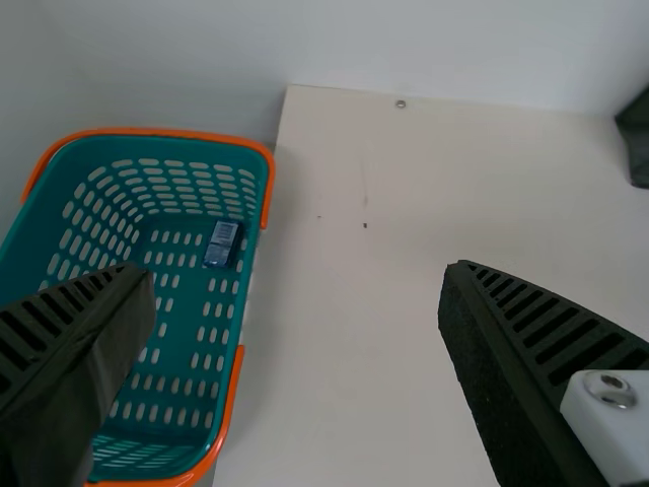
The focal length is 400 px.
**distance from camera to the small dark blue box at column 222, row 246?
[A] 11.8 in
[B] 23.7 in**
B

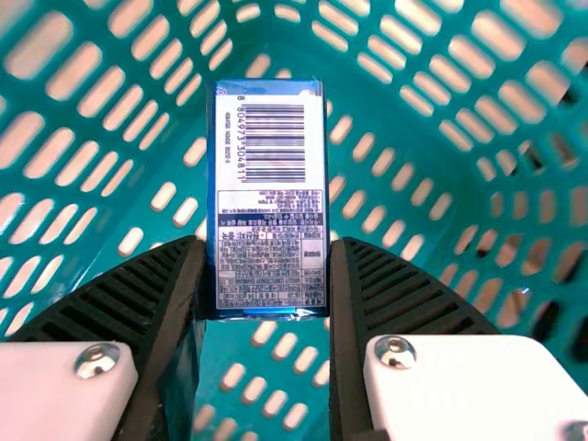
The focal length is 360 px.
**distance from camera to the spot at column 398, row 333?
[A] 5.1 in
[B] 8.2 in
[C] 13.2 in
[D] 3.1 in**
D

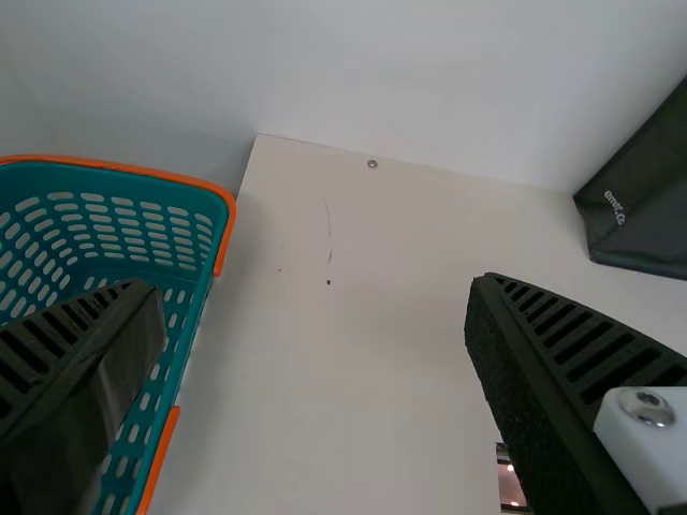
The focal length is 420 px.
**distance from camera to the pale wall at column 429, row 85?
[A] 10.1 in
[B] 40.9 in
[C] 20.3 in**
C

